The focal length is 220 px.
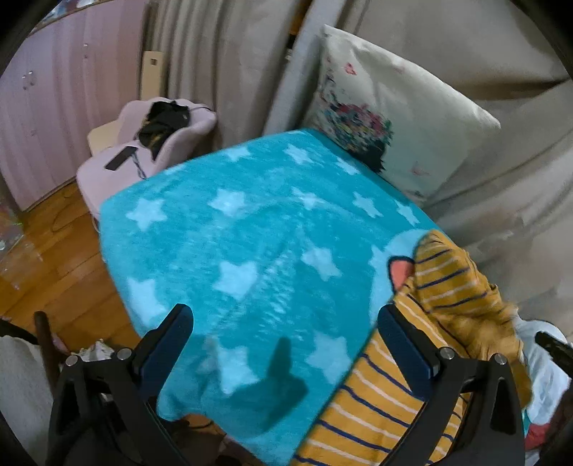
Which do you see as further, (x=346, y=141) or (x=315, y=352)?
(x=346, y=141)

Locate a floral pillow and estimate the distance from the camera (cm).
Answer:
(387, 118), 31.0 cm

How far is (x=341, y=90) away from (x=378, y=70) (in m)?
0.086

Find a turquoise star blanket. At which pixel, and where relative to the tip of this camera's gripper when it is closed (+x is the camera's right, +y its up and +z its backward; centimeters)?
(251,251), offset (-3.9, 2.3, -11.9)

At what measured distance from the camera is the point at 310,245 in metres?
0.277

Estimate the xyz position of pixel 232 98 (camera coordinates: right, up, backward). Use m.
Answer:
(-0.178, 0.485, -0.621)

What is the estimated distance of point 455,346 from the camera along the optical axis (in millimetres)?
236

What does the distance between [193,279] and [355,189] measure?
12.10 inches

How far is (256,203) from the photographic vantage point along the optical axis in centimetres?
29.2

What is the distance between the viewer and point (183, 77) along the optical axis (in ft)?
2.409

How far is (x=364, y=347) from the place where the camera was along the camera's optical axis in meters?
0.217

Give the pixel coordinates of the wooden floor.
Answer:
(54, 258)

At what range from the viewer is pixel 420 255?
31.1 cm

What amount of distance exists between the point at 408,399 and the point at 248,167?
39.2cm

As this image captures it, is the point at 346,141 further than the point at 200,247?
Yes

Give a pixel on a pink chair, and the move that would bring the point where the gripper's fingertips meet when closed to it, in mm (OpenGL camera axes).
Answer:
(143, 158), offset (-565, 365, -572)

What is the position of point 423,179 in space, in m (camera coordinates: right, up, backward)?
(0.275, 0.122, -0.364)

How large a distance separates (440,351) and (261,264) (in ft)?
0.660

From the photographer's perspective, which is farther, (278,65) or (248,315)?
(278,65)

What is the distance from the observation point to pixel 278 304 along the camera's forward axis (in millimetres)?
222

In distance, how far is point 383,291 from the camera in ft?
0.883
